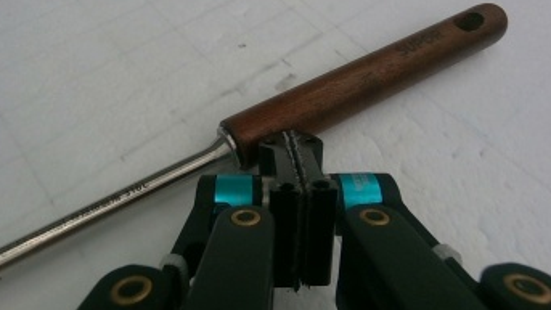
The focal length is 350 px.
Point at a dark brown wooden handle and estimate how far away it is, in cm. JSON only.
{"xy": [318, 103], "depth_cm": 10.1}
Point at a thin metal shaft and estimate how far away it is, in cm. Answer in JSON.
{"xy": [18, 249], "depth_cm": 9.6}
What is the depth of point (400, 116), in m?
0.12
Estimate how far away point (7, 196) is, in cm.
10.4
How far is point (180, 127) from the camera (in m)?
0.12
